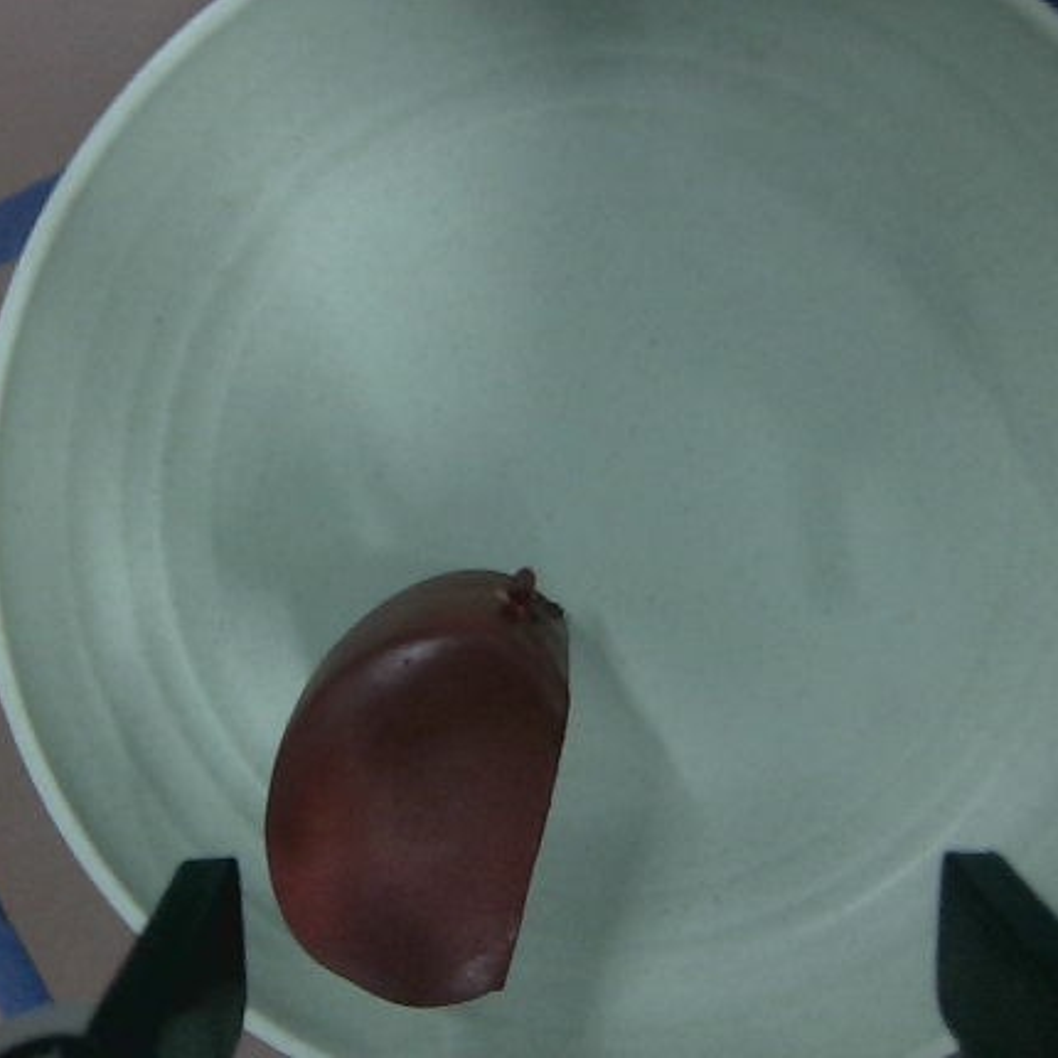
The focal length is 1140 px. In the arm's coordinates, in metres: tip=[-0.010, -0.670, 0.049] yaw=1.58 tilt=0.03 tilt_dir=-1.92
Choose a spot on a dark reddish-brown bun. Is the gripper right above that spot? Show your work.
Dark reddish-brown bun: at (421, 791)
Where the gripper would land: (571, 777)
Gap right in the picture ≈ -0.023 m
Gap up in the picture ≈ 0.013 m
Picture right, in the arm's axes = (cos(yaw), sin(yaw)) = (cos(1.58), sin(1.58)) = (-0.009, 1.000)
Picture up, in the arm's axes = (-sin(yaw), cos(yaw)) = (-1.000, -0.009)
Move = gap right × picture right + gap up × picture up = -0.023 × (-0.009, 1.000) + 0.013 × (-1.000, -0.009) = (-0.013, -0.023) m
New position = tip + move = (-0.010, -0.670) + (-0.013, -0.023) = (-0.023, -0.693) m
Distance to move = √((-0.013)² + (-0.023)²) = 0.026 m
Lined up (within 0.02 m)? 0.026 ≥ 0.02, so no
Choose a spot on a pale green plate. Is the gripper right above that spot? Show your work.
Pale green plate: at (687, 321)
Where the gripper would land: (571, 777)
Gap right in the picture ≈ 0.020 m
Gap up in the picture ≈ 0.080 m
Picture right, in the arm's axes = (cos(yaw), sin(yaw)) = (cos(1.58), sin(1.58)) = (-0.009, 1.000)
Picture up, in the arm's axes = (-sin(yaw), cos(yaw)) = (-1.000, -0.009)
Move = gap right × picture right + gap up × picture up = 0.020 × (-0.009, 1.000) + 0.080 × (-1.000, -0.009) = (-0.080, 0.019) m
New position = tip + move = (-0.010, -0.670) + (-0.080, 0.019) = (-0.090, -0.651) m
Distance to move = √((-0.080)² + 0.019²) = 0.082 m
Lined up (within 0.02 m)? 0.082 ≥ 0.02, so no
